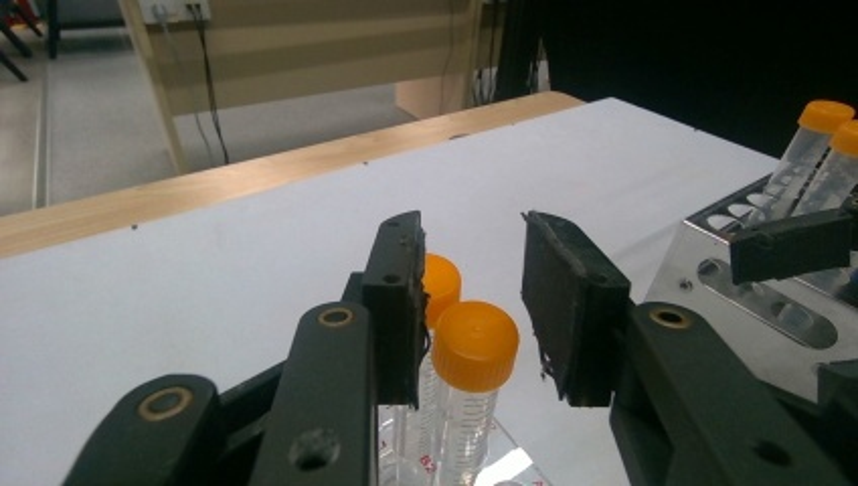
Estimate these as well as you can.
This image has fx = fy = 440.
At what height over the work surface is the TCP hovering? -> about 0.134 metres
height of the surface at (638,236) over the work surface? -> about 0.000 metres
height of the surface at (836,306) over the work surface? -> about 0.070 metres
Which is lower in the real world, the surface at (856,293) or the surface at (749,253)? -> the surface at (856,293)
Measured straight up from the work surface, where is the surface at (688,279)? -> about 0.042 metres
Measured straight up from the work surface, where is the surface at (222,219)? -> about 0.000 metres
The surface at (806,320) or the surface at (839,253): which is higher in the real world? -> the surface at (839,253)
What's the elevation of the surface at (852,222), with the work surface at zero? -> about 0.117 metres
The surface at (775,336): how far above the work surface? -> about 0.039 metres
